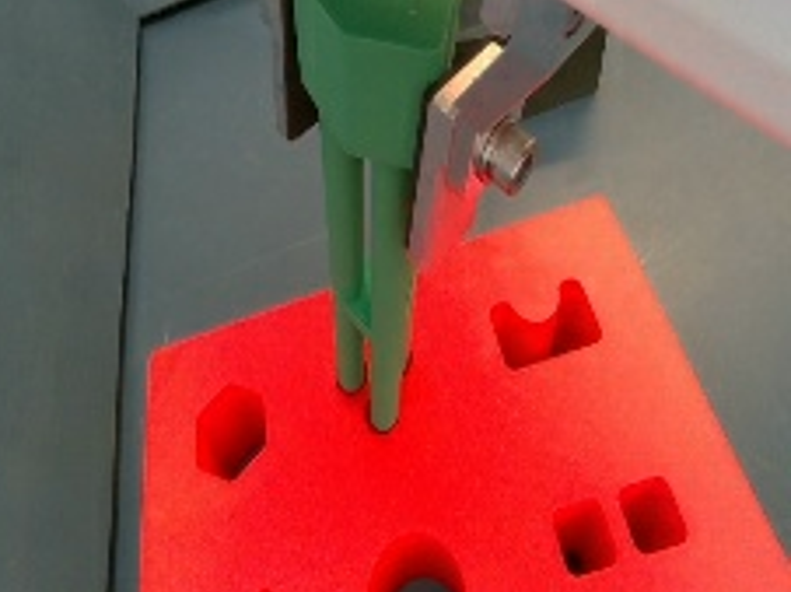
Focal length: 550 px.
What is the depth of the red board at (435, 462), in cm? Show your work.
Physical span ≈ 23.3 cm
Endpoints: (148, 462), (733, 462)
Apparent span = 733 − 148 = 585 px
Distance from the camera = focal length × physical span / apparent span = 550 × 23.3 / 585 = 21.9 cm
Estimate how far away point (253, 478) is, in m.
0.232
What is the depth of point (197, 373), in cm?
26.2
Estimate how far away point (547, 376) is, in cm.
22.6
